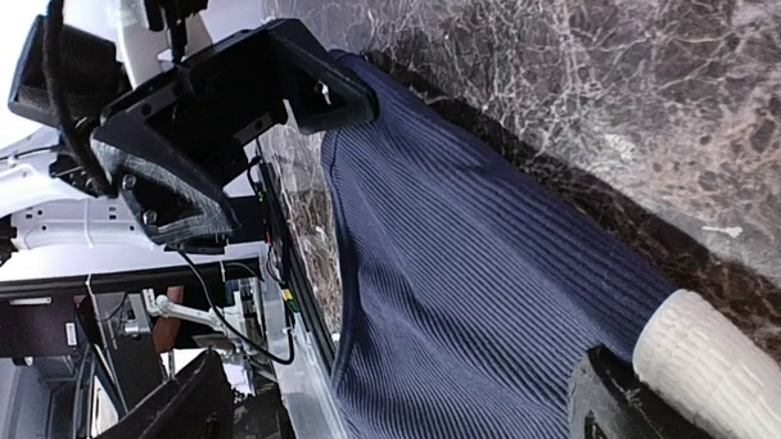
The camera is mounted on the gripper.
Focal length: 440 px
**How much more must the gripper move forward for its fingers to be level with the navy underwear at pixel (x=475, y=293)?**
38 mm.

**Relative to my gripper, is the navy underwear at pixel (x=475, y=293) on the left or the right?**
Right.

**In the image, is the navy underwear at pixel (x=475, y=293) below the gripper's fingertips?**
No.

